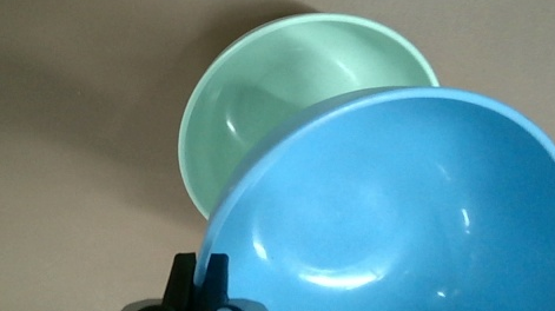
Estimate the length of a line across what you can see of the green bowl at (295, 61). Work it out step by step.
Actual span ≈ 12.4 cm
Edges: (179, 152), (392, 30)
Span in pixels = √((392 − 179)² + (152 − 30)²) = 245 px
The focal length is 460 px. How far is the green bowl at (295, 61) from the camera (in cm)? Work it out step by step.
Distance = focal length × actual span / span in pixels = 460 × 12.4 / 245 = 23.3 cm
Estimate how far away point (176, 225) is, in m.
0.308
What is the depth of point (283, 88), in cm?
25.9
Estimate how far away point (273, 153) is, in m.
0.128
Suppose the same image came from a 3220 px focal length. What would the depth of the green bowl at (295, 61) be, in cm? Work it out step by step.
Distance = focal length × actual span / span in pixels = 3220 × 12.4 / 245 = 163.0 cm
